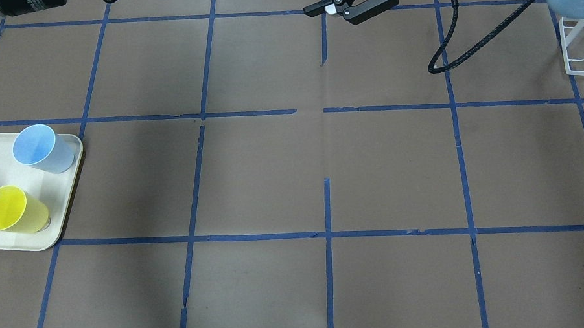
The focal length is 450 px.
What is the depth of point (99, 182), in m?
0.846
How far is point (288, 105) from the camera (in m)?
0.895
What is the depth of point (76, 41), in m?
0.990
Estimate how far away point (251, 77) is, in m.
0.925
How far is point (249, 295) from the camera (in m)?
0.749
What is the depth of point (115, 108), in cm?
91.1
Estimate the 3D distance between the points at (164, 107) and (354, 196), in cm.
41.8
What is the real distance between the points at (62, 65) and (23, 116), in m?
0.131
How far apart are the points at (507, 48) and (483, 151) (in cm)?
23.1
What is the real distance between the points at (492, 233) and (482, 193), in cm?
7.0
